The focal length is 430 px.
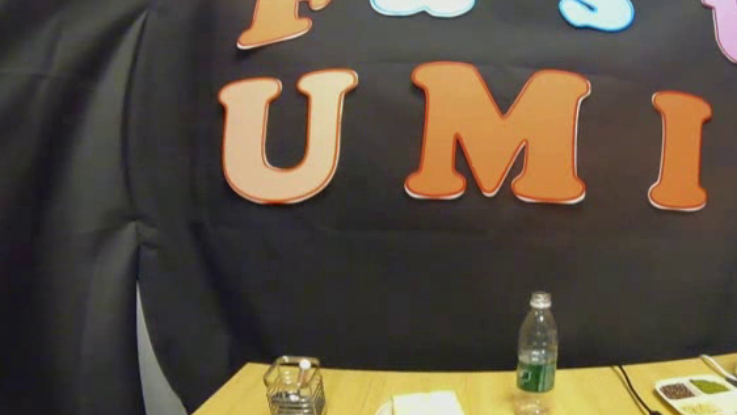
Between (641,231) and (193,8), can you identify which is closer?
(641,231)

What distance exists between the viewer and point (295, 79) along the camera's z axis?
84.9 centimetres

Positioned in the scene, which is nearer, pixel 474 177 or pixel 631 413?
pixel 631 413

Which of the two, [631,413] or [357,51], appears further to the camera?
[357,51]

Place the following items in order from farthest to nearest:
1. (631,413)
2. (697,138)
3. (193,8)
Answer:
(193,8)
(697,138)
(631,413)

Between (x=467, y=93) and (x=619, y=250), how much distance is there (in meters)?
0.47

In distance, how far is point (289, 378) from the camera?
563mm

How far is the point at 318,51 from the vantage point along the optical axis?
0.83m

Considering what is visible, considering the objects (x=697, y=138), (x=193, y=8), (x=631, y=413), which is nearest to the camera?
(x=631, y=413)

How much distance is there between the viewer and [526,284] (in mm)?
789

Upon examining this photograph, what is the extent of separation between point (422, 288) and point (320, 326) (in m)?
0.26

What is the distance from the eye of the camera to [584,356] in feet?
2.43

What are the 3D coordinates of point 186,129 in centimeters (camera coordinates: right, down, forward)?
(-44.2, -21.8, 92.1)

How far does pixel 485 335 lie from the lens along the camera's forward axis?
82.0 centimetres

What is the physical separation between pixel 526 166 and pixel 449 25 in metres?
0.37

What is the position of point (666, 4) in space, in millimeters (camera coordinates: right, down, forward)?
(605, -569, 670)

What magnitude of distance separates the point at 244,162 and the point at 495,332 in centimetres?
68.2

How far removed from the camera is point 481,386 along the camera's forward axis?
2.162ft

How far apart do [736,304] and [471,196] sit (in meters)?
0.63

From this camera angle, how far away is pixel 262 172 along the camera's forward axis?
887 mm

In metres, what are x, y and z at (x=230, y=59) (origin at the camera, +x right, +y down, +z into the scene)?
(-0.336, -0.382, 0.872)

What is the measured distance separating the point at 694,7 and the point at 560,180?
23.74 inches

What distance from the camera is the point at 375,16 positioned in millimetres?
802
